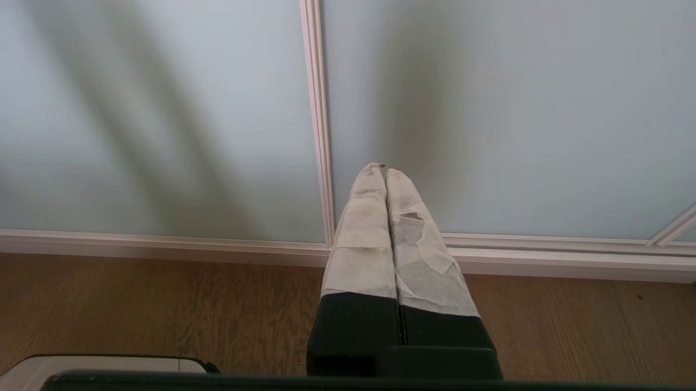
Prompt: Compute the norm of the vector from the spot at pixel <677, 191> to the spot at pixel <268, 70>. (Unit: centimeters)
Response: 75.1 cm

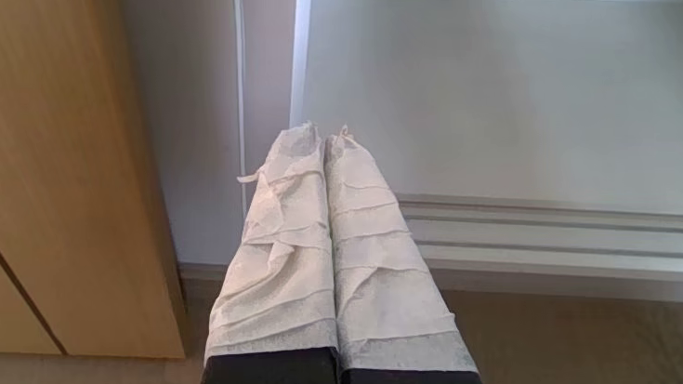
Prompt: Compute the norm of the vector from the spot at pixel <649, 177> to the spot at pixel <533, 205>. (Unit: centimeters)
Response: 19.4 cm

